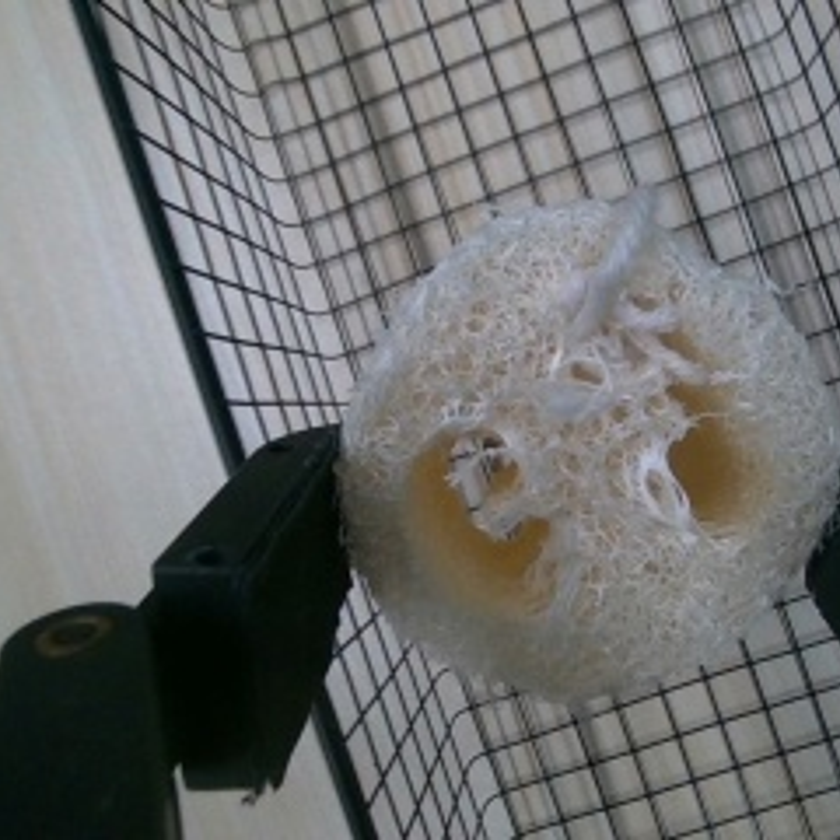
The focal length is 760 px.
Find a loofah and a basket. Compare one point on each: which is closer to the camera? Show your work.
Loofah: at (593, 463), depth ≈ 7.5 cm
Basket: at (334, 127), depth ≈ 21.4 cm
Depths: 7.5 < 21.4
Answer: loofah
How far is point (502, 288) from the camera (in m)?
0.07
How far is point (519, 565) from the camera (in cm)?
8.1
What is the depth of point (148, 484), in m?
0.22
